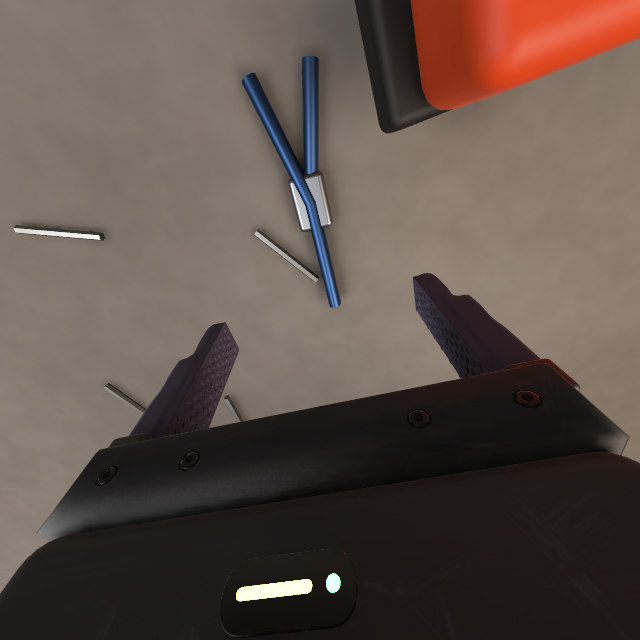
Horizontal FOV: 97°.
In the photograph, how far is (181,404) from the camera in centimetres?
10.3

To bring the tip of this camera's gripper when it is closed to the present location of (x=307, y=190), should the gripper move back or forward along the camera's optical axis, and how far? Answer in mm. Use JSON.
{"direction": "forward", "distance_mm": 152}

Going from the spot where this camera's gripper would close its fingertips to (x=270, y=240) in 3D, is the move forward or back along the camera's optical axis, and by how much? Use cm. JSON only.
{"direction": "forward", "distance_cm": 19.1}

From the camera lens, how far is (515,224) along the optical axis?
1.133ft

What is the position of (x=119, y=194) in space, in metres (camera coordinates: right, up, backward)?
(-0.229, 0.143, -0.322)

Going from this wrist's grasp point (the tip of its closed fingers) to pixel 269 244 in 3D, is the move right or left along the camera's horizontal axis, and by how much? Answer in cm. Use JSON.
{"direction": "left", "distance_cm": 6.2}

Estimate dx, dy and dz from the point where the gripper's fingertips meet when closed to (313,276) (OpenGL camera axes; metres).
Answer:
(-0.008, 0.054, -0.213)

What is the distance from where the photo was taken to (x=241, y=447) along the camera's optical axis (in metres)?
0.062

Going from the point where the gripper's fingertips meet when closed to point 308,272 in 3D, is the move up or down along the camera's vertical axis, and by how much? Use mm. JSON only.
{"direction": "up", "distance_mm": 59}

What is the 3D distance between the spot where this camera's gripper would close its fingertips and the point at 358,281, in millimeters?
238

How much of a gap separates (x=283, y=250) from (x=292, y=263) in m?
0.019

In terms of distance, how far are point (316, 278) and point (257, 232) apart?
0.300 ft

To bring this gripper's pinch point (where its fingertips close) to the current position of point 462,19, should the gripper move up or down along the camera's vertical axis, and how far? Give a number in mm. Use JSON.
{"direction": "up", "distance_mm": 124}

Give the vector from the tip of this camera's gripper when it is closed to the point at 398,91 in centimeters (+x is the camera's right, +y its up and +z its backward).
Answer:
(5.1, 14.6, -3.0)

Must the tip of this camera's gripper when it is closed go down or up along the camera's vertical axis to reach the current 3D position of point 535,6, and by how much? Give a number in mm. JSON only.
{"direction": "up", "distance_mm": 115}

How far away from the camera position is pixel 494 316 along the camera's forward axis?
41.0 centimetres

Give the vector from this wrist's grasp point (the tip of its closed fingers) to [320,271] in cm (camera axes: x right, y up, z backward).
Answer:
(0.1, 6.1, -21.9)

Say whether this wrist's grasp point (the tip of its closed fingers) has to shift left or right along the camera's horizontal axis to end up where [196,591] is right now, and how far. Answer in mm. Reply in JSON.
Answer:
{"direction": "left", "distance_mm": 18}

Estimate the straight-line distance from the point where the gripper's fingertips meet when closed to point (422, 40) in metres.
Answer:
0.163
